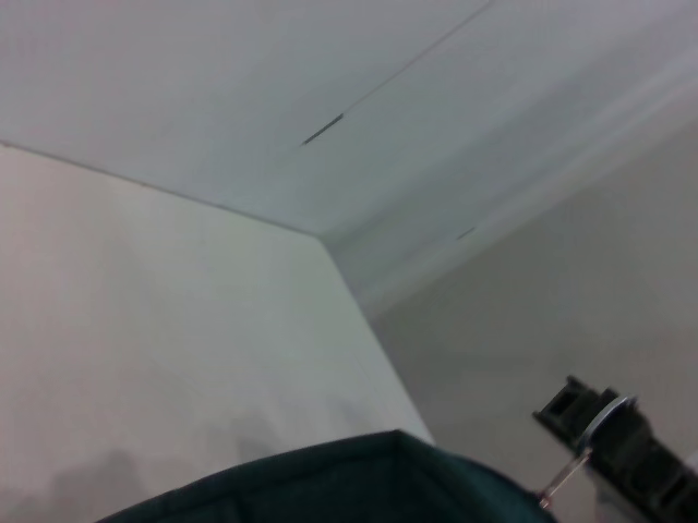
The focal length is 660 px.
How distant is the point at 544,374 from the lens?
1.507 metres

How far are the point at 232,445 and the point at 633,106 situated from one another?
0.864 metres

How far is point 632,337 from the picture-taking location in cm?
146.3

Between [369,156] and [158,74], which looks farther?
[369,156]

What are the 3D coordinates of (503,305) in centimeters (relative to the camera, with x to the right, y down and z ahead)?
(37.0, 9.5, 152.6)

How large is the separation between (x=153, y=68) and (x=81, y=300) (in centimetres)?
14.5

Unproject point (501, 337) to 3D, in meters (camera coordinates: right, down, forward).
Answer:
(0.365, 0.168, 1.529)

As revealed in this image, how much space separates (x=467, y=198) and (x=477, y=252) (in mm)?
498

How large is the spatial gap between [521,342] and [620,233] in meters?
0.321

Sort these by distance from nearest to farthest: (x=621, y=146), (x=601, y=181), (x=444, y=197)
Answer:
(x=444, y=197), (x=621, y=146), (x=601, y=181)

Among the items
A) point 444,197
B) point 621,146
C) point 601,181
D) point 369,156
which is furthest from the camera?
point 601,181

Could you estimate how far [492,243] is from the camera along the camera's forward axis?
1513 mm

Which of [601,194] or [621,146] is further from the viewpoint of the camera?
[601,194]

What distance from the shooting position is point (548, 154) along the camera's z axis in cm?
103.2

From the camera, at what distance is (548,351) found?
150.5cm

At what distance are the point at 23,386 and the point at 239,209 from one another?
361 millimetres

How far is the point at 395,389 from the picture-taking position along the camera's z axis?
81.8cm

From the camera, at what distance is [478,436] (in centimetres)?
154.6

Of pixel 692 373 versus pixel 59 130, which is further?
pixel 692 373

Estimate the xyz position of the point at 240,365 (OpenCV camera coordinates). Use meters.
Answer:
(-0.078, 0.078, 0.509)

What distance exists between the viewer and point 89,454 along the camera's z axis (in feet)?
1.078

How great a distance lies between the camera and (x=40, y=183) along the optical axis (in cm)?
41.2

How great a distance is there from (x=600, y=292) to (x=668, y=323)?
15.0 cm
